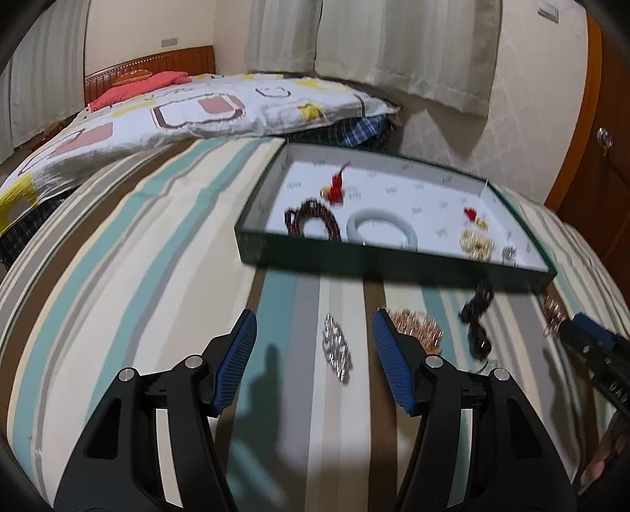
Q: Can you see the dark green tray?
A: yes
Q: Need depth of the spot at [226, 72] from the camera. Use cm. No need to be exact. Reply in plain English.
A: The z-distance from the camera to the spot at [226, 72] is 179 cm.
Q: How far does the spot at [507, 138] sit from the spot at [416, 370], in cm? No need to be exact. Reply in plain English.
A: The real-world distance between the spot at [416, 370] and the spot at [507, 138] is approximately 97 cm.
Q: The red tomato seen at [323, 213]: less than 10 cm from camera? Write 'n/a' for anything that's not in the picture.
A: n/a
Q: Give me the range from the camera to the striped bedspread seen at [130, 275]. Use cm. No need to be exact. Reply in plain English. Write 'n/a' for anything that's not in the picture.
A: The striped bedspread seen at [130, 275] appears at a camera distance of 16 cm.
